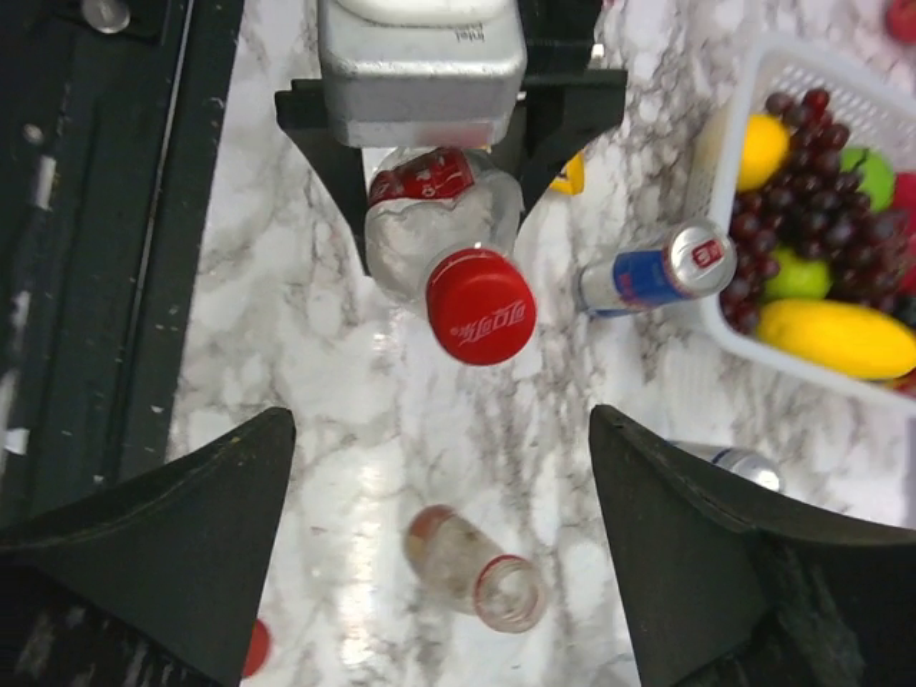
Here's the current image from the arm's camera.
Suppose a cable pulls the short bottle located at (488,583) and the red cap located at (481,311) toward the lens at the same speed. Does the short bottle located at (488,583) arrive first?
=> No.
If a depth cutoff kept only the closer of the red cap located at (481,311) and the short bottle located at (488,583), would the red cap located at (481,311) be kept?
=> Yes.
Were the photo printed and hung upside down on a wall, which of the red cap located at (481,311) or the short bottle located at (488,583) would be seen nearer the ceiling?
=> The short bottle.
